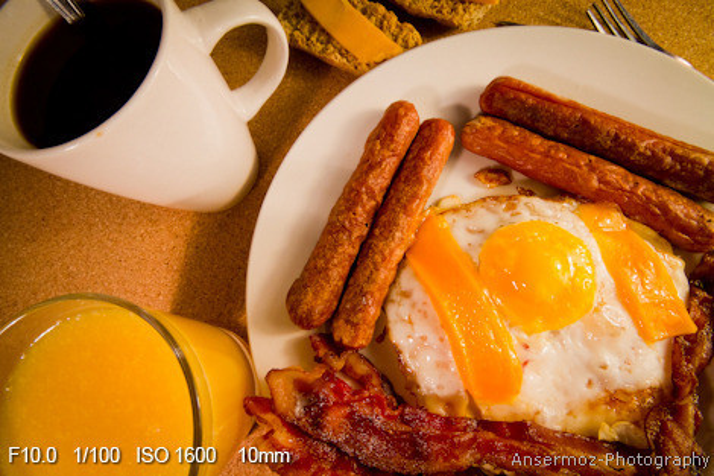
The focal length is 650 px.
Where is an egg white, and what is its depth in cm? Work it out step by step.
Position in the image: (552, 361)
Edges: (394, 285), (667, 388)
Apparent span = √((667 − 394)² + (388 − 285)²) = 292 px
Physical span ≈ 11.2 cm
Distance from the camera = focal length × physical span / apparent span = 650 × 11.2 / 292 = 24.9 cm
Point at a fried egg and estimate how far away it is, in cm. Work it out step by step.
Position in the image: (540, 318)
Edges: (388, 303), (685, 330)
Apparent span = √((685 − 388)² + (330 − 303)²) = 298 px
Physical span ≈ 11.5 cm
Distance from the camera = focal length × physical span / apparent span = 650 × 11.5 / 298 = 25.1 cm
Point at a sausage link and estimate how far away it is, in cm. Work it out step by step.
Position in the image: (391, 234)
Edges: (342, 344), (442, 122)
Apparent span = √((442 − 342)² + (344 − 122)²) = 243 px
Physical span ≈ 9.3 cm
Distance from the camera = focal length × physical span / apparent span = 650 × 9.3 / 243 = 24.9 cm
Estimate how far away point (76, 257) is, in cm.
28.5
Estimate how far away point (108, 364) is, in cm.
21.7
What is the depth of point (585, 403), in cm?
24.7
